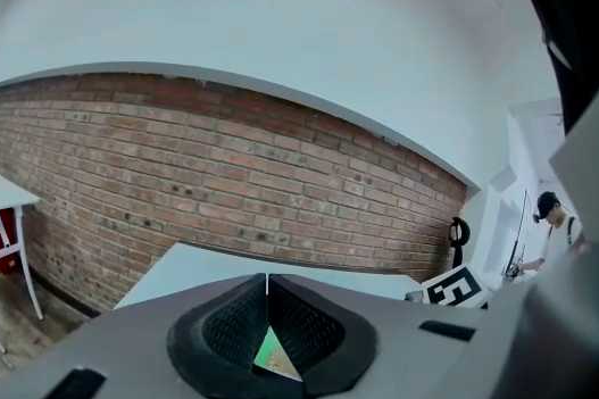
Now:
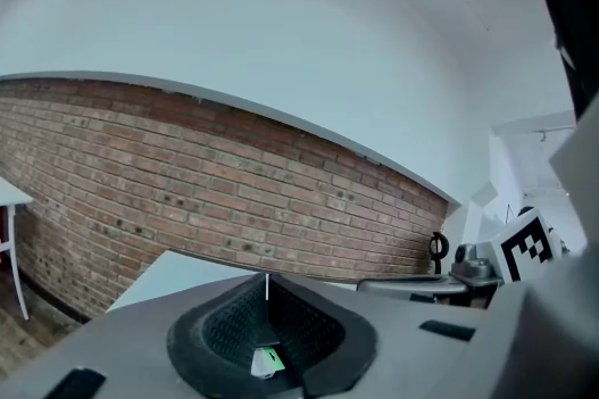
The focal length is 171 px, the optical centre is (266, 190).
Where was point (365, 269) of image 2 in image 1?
[384, 257]
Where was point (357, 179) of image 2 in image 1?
[375, 161]
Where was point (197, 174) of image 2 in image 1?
[204, 161]
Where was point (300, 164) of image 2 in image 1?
[314, 146]
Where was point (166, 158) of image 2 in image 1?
[171, 146]
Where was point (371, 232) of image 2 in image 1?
[390, 218]
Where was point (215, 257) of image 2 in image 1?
[227, 248]
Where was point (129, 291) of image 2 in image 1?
[136, 287]
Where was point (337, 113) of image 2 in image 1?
[352, 89]
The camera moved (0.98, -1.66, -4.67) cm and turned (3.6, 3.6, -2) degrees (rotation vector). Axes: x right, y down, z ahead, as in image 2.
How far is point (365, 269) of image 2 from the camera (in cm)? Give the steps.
In image 1: (384, 257)
Lens distortion: too large to triangulate
Estimated depth ≈ 85.6 cm
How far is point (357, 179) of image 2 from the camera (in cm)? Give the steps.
In image 1: (375, 161)
Lens distortion: too large to triangulate
Estimated depth ≈ 82.6 cm
